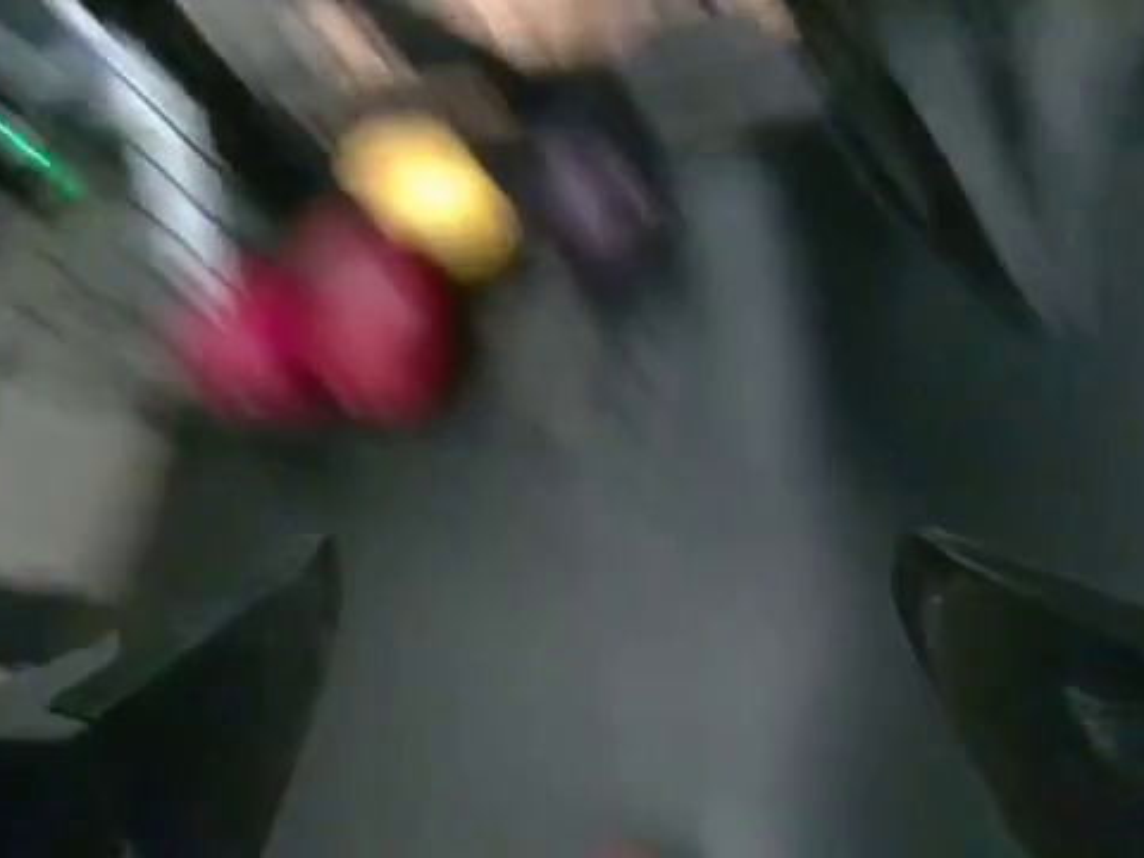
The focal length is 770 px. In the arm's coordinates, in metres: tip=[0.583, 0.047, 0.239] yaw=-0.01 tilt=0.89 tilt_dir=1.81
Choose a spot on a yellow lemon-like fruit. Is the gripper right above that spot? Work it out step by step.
Yellow lemon-like fruit: at (411, 175)
Spot straight below the gripper: (751, 745)
Error right in the image ≈ -0.141 m
Error up in the image ≈ 0.279 m
Image right, in the arm's axes = (cos(yaw), sin(yaw)) = (cos(-0.01), sin(-0.01)) = (1.000, -0.010)
Image up, in the arm's axes = (-sin(yaw), cos(yaw)) = (0.010, 1.000)
Move = error right * image right + error up * image up = -0.141 * (1.000, -0.010) + 0.279 * (0.010, 1.000) = (-0.138, 0.280) m
New position = tip + move = (0.583, 0.047) + (-0.138, 0.280) = (0.445, 0.327) m
Distance to move = sqrt((-0.138)^2 + 0.280^2) = 0.312 m
Lined up (within 0.02 m)? 0.312 >= 0.02, so no
